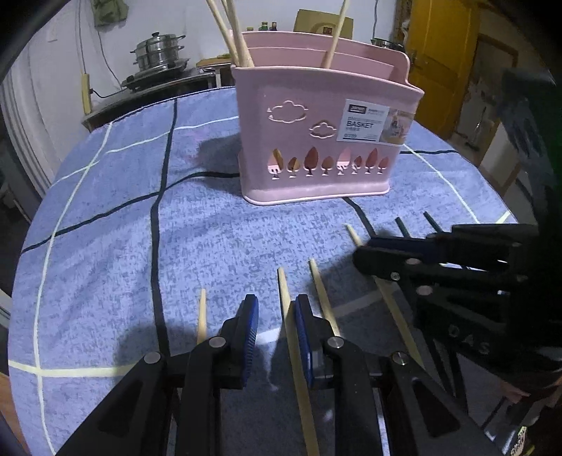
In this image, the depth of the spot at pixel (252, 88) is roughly 4.0in.
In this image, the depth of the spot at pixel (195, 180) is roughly 7.3in.
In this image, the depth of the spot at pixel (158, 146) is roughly 9.3in.
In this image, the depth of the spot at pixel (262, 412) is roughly 3.6in.
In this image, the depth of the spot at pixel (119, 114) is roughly 28.8in.
